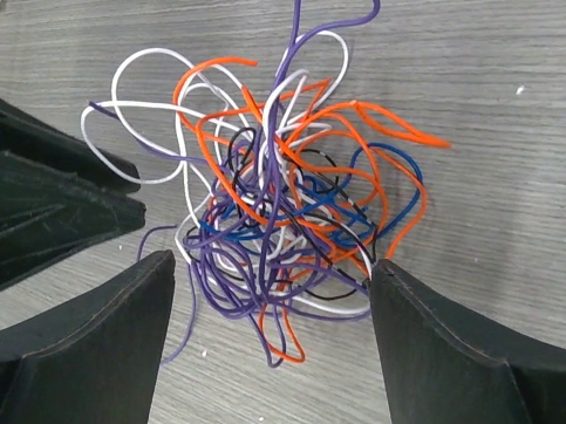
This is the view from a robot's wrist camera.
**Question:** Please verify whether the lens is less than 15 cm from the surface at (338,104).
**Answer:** No

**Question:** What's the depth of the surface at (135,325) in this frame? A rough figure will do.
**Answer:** Approx. 11 cm

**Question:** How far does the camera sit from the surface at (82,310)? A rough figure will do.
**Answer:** Approx. 9 cm

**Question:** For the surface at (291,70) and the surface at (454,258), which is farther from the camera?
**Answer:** The surface at (291,70)

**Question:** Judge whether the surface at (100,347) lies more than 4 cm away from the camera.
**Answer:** Yes

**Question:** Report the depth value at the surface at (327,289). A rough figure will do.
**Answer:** Approx. 23 cm

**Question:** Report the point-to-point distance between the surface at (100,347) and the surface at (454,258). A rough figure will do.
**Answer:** Approx. 16 cm

